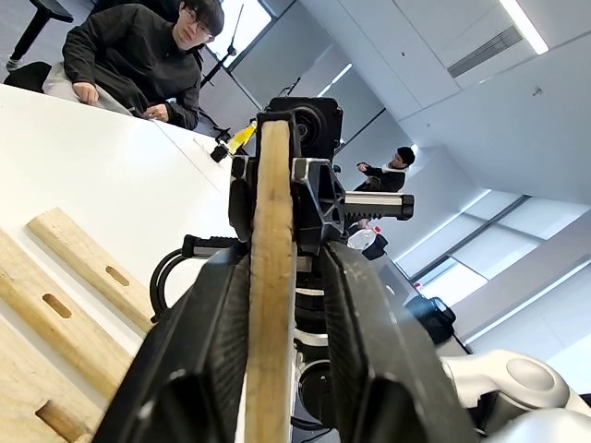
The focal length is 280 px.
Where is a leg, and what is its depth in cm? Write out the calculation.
Position in the image: (272, 278)
Edge pixels: (250, 281), (294, 283)
Apparent span = √((294 − 250)² + (283 − 281)²) = 44 px
Actual span ≈ 1.3 cm
Distance = focal length × actual span ÷ apparent span = 280 × 1.3 ÷ 44 = 8.3 cm
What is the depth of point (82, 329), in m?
0.26
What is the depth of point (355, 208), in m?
0.18
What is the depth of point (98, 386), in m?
0.25
